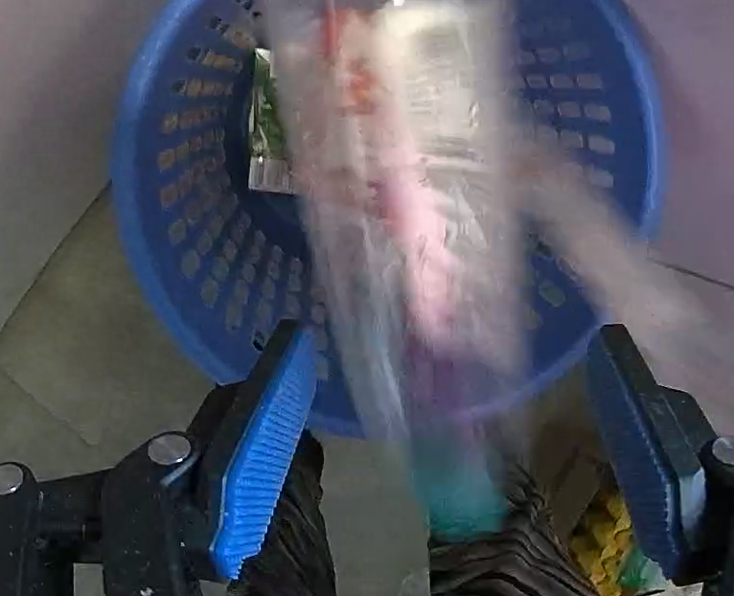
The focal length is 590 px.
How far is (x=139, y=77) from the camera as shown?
0.721 feet

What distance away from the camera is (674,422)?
8.1cm

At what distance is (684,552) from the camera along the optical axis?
0.214ft

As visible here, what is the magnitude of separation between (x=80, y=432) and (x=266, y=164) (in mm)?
513

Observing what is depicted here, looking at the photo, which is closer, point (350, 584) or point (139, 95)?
point (139, 95)

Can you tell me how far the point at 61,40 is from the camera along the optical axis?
243 millimetres

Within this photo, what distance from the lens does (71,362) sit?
0.665 m

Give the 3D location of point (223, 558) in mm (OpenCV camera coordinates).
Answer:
(-18, 33, 67)

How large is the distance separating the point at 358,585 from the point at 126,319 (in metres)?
0.532

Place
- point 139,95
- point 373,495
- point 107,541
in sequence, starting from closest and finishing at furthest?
point 107,541
point 139,95
point 373,495

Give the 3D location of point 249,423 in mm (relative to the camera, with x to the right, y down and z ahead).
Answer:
(-18, 19, 87)

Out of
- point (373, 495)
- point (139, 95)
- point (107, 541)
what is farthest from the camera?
point (373, 495)

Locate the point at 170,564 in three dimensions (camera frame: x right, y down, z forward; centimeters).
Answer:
(-2.3, 3.1, 6.1)

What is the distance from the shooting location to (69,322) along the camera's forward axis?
2.129 feet

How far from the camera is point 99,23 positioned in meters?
0.265

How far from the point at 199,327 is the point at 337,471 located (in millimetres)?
599

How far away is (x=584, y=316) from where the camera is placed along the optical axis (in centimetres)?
27.2

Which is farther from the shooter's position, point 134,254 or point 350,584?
point 350,584

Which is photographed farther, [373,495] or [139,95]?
[373,495]

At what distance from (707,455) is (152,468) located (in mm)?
77

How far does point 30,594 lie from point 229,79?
0.340 m

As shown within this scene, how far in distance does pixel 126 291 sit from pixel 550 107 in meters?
0.534

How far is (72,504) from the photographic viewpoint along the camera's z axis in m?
0.074
